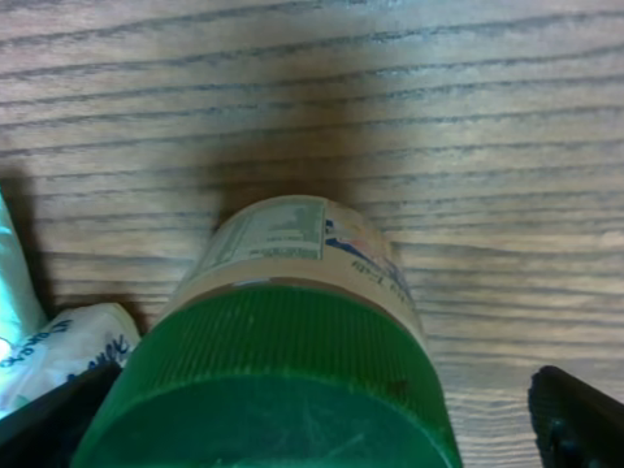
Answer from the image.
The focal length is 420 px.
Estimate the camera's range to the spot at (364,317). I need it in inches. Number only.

3.2

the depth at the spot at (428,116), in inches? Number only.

4.9

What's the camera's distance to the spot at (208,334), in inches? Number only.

2.8

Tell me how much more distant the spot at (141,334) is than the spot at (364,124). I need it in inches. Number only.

1.2

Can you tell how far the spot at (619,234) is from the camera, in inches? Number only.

5.4

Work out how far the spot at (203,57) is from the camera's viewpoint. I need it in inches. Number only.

4.8

